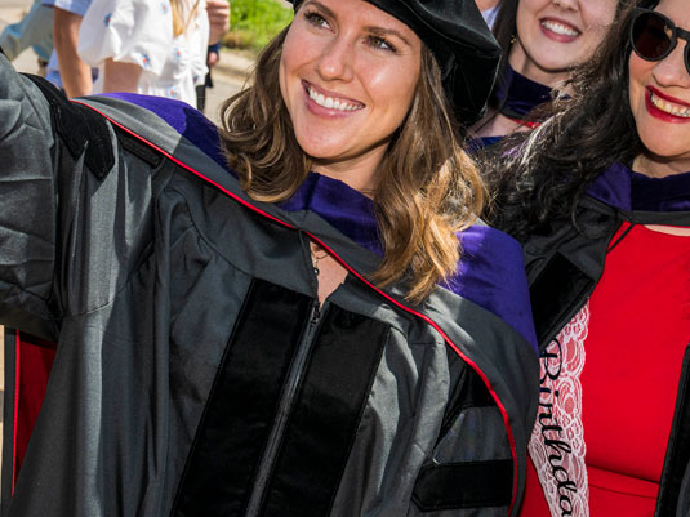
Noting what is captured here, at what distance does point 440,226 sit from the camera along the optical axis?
2.13m

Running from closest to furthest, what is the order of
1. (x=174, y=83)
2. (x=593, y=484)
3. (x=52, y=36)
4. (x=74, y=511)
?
(x=74, y=511) < (x=593, y=484) < (x=174, y=83) < (x=52, y=36)

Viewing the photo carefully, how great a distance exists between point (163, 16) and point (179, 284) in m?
2.99

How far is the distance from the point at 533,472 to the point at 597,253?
0.46 m

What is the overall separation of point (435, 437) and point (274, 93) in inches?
27.5

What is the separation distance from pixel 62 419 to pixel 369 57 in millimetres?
815

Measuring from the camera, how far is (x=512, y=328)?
82.4 inches

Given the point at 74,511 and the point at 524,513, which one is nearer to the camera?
the point at 74,511

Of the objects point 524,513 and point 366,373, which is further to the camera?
point 524,513

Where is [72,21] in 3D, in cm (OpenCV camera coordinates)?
(-119, -105, 521)

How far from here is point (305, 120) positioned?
2076 millimetres

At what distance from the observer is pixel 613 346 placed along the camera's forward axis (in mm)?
2219

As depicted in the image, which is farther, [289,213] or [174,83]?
[174,83]

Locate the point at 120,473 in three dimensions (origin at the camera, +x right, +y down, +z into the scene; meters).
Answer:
(-0.35, 0.34, 1.89)

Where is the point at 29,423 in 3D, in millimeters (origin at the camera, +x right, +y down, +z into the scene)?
(-557, 290, 2139)

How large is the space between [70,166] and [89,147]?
4cm

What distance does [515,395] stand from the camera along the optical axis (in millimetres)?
2034

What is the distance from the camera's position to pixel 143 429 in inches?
74.8

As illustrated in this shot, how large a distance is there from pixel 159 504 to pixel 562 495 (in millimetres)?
792

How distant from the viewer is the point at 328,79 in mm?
2085

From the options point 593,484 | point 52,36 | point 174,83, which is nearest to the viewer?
point 593,484

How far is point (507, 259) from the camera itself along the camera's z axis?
2.23m

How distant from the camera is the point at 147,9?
4643 mm
